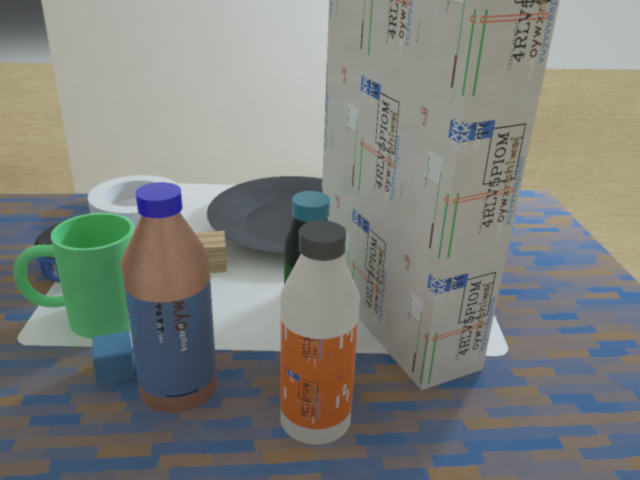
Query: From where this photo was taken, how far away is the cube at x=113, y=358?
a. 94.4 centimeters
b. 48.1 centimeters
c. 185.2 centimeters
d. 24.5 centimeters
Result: b
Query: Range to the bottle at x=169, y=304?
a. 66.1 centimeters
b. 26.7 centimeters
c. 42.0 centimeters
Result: c
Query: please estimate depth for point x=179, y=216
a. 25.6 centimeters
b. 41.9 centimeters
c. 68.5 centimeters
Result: b
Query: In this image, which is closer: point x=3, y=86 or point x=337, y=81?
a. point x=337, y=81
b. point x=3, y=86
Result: a
